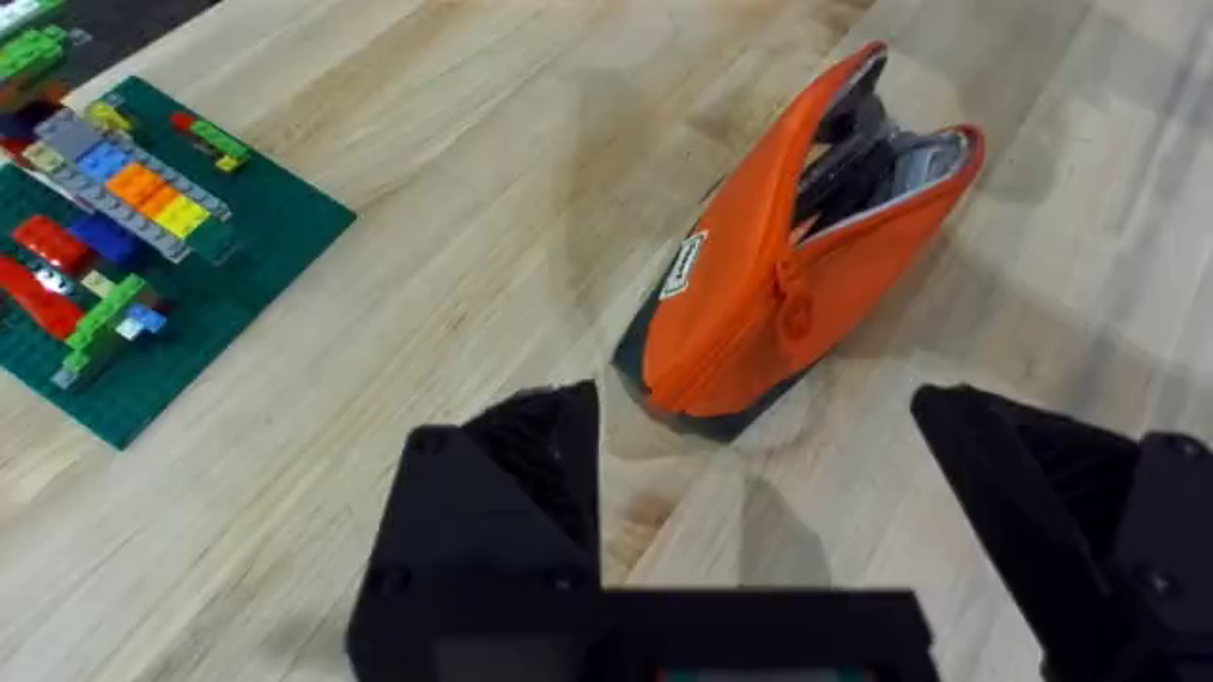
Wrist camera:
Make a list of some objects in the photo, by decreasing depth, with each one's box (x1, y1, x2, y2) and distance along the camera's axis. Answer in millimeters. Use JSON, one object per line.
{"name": "green lego baseplate", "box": [0, 78, 356, 449], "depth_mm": 370}
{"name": "colorful lego brick", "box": [85, 100, 135, 135], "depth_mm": 360}
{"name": "colorful lego brick", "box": [68, 214, 136, 265], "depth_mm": 328}
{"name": "colorful lego brick", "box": [11, 216, 91, 275], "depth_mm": 323}
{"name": "colorful lego brick", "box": [0, 256, 83, 341], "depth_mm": 318}
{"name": "colorful lego brick", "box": [127, 303, 167, 333], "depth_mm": 313}
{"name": "colorful lego brick", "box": [81, 271, 116, 299], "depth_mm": 312}
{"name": "colorful lego brick", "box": [66, 275, 148, 352], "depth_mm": 302}
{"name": "colorful lego brick", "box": [136, 184, 184, 227], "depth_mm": 292}
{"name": "colorful lego brick", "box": [23, 142, 64, 174], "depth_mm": 291}
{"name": "colorful lego brick", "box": [51, 163, 190, 263], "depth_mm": 291}
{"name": "colorful lego brick", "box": [76, 142, 131, 184], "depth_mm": 291}
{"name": "colorful lego brick", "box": [155, 195, 210, 239], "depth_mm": 291}
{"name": "colorful lego brick", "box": [104, 163, 165, 206], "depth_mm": 290}
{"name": "orange zipper pouch", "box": [614, 44, 984, 440], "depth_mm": 290}
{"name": "colorful lego brick", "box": [36, 108, 102, 161], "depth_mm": 289}

